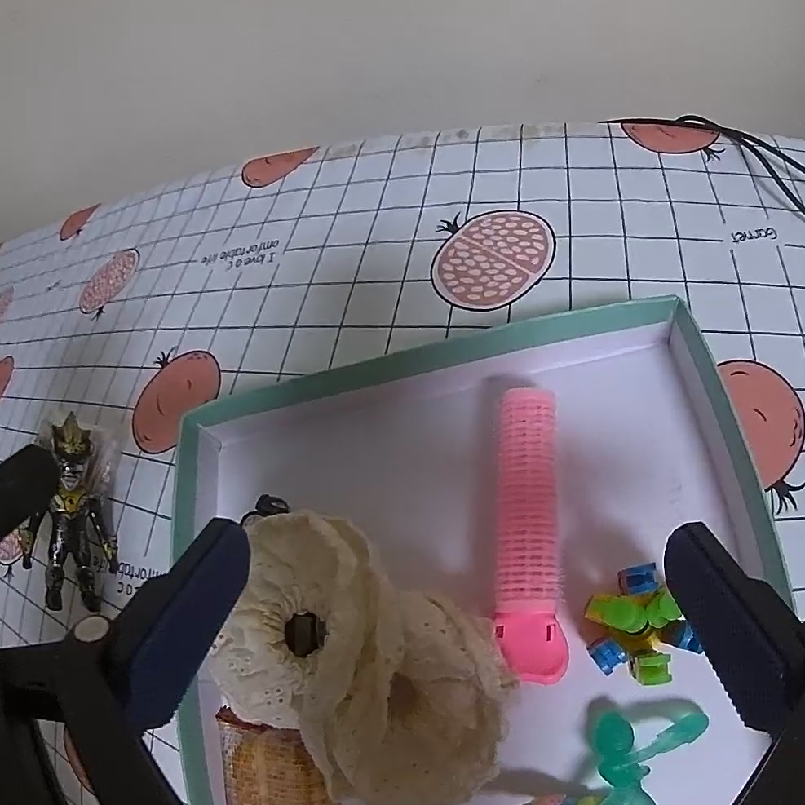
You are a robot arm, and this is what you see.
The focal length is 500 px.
What width must the gripper clear to close on the pink hair roller seen at column 528, row 519? Reply in plain English.
Answer: Edge to edge, the pink hair roller seen at column 528, row 519 spans 2.2 centimetres.
If I'm looking through this camera, how far away is the pink hair roller seen at column 528, row 519? Reply in plain English.
Answer: From where the picture was taken, the pink hair roller seen at column 528, row 519 is about 16.3 centimetres away.
I'm wondering how far the pink hair roller seen at column 528, row 519 is from the teal-rimmed box seen at column 728, row 422. Reply in plain English.
Answer: The distance separating the teal-rimmed box seen at column 728, row 422 and the pink hair roller seen at column 528, row 519 is roughly 8.1 centimetres.
